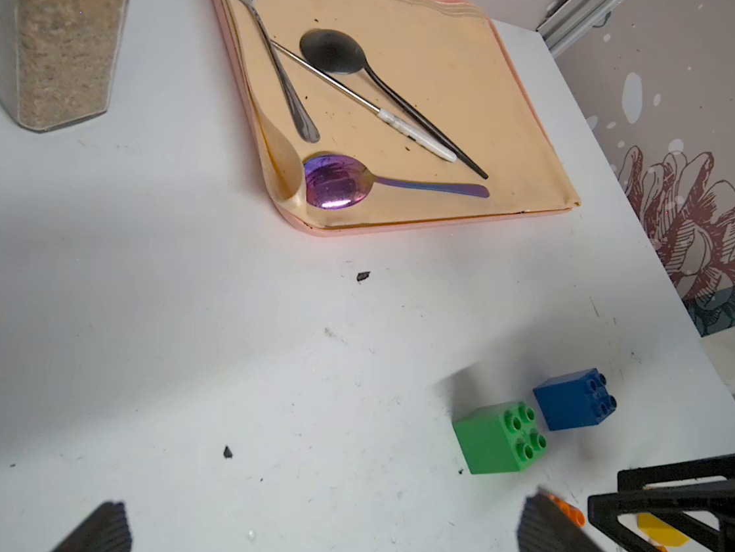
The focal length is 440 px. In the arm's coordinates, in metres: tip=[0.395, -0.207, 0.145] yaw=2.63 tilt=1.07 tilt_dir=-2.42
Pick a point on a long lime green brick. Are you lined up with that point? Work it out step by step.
Long lime green brick: pixel (503, 443)
Going straight down, the gripper lands at: (168, 522)
Error right in the picture ≈ 0.185 m
Error up in the picture ≈ 0.038 m
Picture right, in the arm's axes = (cos(yaw), sin(yaw)) = (cos(2.63), sin(2.63)) = (-0.872, 0.490)
Picture up, in the arm's axes = (-sin(yaw), cos(yaw)) = (-0.490, -0.872)
Move = error right × picture right + error up × picture up = 0.185 × (-0.872, 0.490) + 0.038 × (-0.490, -0.872) = (-0.180, 0.058) m
New position = tip + move = (0.395, -0.207) + (-0.180, 0.058) = (0.215, -0.149) m
Distance to move = √((-0.180)² + 0.058²) = 0.189 m
Lined up (within 0.02 m)? 0.189 ≥ 0.02, so no
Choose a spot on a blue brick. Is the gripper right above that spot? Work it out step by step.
Blue brick: pixel (573, 399)
Going straight down, the gripper lands at: (168, 522)
Error right in the picture ≈ 0.274 m
Error up in the picture ≈ 0.074 m
Picture right, in the arm's axes = (cos(yaw), sin(yaw)) = (cos(2.63), sin(2.63)) = (-0.872, 0.490)
Picture up, in the arm's axes = (-sin(yaw), cos(yaw)) = (-0.490, -0.872)
Move = error right × picture right + error up × picture up = 0.274 × (-0.872, 0.490) + 0.074 × (-0.490, -0.872) = (-0.275, 0.070) m
New position = tip + move = (0.395, -0.207) + (-0.275, 0.070) = (0.120, -0.137) m
Distance to move = √((-0.275)² + 0.070²) = 0.284 m
Lined up (within 0.02 m)? 0.284 ≥ 0.02, so no
